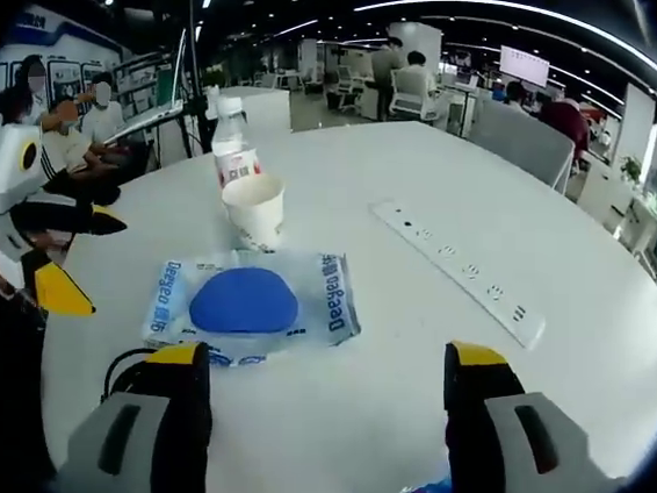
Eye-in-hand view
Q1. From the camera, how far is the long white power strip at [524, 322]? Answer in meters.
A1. 0.204 meters

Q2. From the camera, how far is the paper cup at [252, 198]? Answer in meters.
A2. 0.285 meters

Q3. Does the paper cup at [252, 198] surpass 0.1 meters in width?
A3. no

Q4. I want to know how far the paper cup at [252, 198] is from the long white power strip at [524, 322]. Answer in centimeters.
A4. 36.1 centimeters

